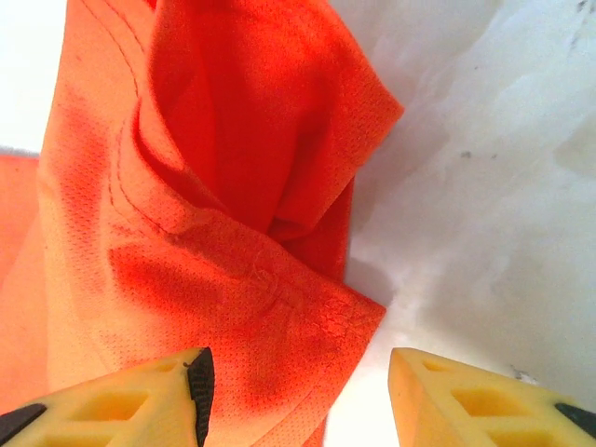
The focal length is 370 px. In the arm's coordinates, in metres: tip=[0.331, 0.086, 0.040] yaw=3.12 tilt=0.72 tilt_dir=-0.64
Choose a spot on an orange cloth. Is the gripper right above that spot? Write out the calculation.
Orange cloth: at (264, 149)
Going straight down, the gripper lands at: (335, 344)
Gap right in the image ≈ -0.020 m
Gap up in the image ≈ 0.058 m
Image right, in the arm's axes = (cos(yaw), sin(yaw)) = (cos(3.12), sin(3.12)) = (-1.000, 0.022)
Image up, in the arm's axes = (-sin(yaw), cos(yaw)) = (-0.022, -1.000)
Move = gap right * image right + gap up * image up = -0.020 * (-1.000, 0.022) + 0.058 * (-0.022, -1.000) = (0.019, -0.058) m
Target = tip + move = (0.331, 0.086) + (0.019, -0.058) = (0.350, 0.028) m
Length of the move = sqrt(0.019^2 + (-0.058)^2) = 0.061 m
Lined up (within 0.02 m)? 0.061 >= 0.02, so no
